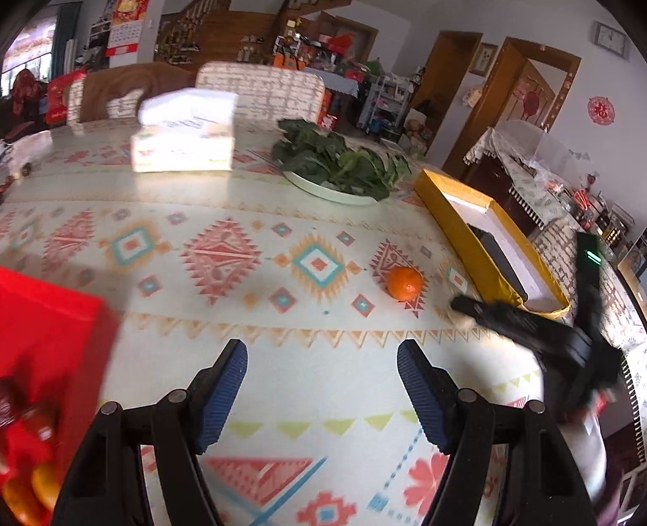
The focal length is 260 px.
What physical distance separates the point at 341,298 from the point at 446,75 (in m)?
3.716

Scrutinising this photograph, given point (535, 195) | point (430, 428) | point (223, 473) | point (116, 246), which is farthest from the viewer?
point (535, 195)

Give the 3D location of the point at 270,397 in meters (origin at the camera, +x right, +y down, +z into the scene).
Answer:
(-0.034, 0.086, 0.148)

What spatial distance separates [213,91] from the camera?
0.267m

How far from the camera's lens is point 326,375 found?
171mm

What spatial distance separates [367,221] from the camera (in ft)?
1.065

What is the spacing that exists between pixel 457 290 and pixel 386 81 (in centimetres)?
387.4

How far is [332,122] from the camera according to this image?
248.7cm

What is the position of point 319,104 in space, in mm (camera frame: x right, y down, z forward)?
(-12, -523, 742)

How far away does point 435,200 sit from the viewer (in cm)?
39.3

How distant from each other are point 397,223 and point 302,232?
0.483 feet

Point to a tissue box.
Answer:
(183, 134)

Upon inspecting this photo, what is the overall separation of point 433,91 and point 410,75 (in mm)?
648

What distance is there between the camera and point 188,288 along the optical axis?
0.607ft

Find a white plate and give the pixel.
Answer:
[323, 191]

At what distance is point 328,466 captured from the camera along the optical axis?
124 millimetres

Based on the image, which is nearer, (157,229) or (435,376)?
(435,376)

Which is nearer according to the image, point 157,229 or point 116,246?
point 116,246

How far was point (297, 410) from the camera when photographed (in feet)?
0.482

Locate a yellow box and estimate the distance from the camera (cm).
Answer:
(488, 239), 39.1 cm
